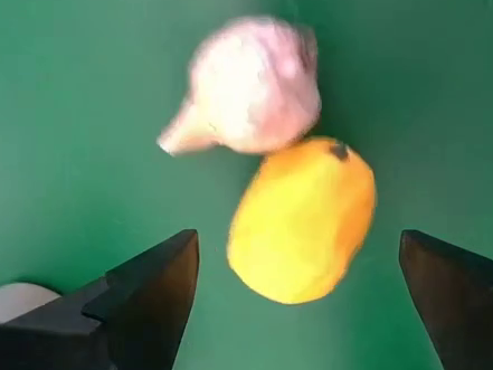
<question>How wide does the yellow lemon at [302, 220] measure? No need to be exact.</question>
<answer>4cm</answer>
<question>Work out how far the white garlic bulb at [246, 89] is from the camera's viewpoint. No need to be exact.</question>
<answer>11cm</answer>
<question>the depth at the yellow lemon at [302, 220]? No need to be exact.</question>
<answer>12cm</answer>
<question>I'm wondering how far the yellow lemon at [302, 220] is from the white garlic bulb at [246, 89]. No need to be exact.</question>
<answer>4cm</answer>
